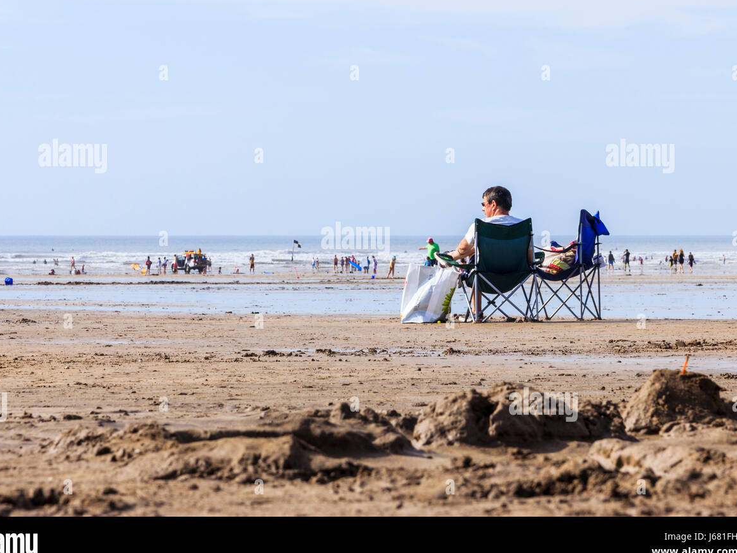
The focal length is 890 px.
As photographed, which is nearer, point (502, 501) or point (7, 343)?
point (502, 501)

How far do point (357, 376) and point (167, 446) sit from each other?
12.9 feet

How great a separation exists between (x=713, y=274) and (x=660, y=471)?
4754cm

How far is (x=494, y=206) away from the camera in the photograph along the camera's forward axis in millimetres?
16041

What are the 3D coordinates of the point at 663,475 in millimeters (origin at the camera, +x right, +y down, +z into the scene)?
(1610, 1087, 4889)

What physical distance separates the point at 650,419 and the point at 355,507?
9.03ft

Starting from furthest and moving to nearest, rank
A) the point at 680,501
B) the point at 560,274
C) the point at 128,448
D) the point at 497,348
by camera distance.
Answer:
the point at 560,274
the point at 497,348
the point at 128,448
the point at 680,501

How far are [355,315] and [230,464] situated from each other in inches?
538

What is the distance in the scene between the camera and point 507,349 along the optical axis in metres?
11.5

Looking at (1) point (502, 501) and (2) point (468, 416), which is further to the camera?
(2) point (468, 416)

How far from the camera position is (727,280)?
135 feet

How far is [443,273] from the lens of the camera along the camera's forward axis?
15.6 m

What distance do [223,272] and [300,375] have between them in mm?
46147

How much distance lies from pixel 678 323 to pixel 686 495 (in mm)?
11858

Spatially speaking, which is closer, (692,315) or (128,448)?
(128,448)

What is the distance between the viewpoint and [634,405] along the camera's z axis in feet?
21.1

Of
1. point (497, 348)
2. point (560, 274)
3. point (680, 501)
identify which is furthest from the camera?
point (560, 274)

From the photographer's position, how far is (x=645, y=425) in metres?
6.17

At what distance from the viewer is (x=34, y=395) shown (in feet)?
25.6

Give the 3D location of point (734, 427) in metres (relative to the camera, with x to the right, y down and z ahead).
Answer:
(2.49, 1.03, 6.10)

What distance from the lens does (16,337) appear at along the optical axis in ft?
44.1

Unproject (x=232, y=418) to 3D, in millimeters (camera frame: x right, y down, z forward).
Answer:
(-943, 980, 6144)

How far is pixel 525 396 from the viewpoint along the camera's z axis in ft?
20.2
